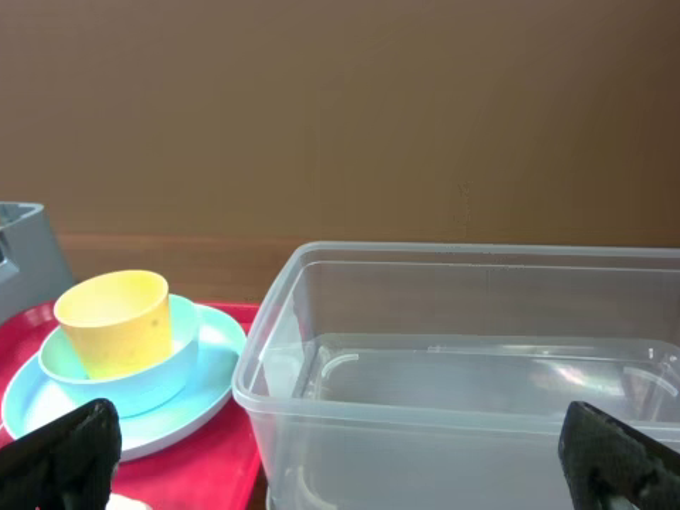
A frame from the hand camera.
Depth of the spot at pixel <609, 149> from the viewer (cm)? Return JSON.
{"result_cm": 53.1}

Camera distance of the spot at pixel <469, 425> (cm)? Return JSON.
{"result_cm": 20.6}

From the camera's point of view, is the spot at pixel <123, 305> more than 76 centimetres away? Return JSON.
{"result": false}

What depth does the camera see the spot at pixel <122, 414> at (cm)? Return JSON.
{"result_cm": 32.6}

What's the z-distance of the spot at pixel <631, 432> from the camera (cm)? Return JSON.
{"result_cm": 7.6}

Give me the range from the camera to the spot at pixel <67, 475>. In cm, please. Return JSON.
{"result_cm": 7.8}

